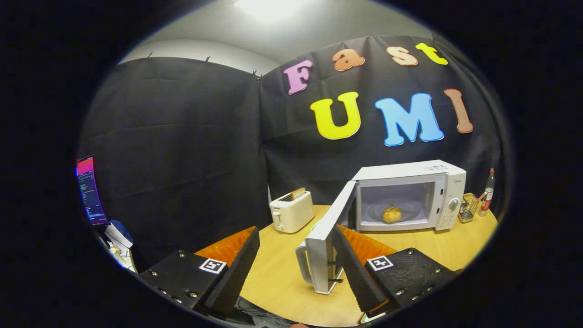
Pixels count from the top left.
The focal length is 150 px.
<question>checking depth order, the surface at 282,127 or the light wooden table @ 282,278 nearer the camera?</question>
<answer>I'd say the light wooden table @ 282,278.</answer>
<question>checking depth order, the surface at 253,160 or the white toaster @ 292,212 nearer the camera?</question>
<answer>I'd say the white toaster @ 292,212.</answer>
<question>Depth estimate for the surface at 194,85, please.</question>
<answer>Roughly 64.7 centimeters.</answer>
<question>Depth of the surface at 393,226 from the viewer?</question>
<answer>Maybe 40.1 centimeters.</answer>
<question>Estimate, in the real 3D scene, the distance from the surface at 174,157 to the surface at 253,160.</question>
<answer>About 53.0 centimeters apart.</answer>
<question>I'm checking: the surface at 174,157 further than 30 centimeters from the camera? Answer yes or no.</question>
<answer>Yes</answer>
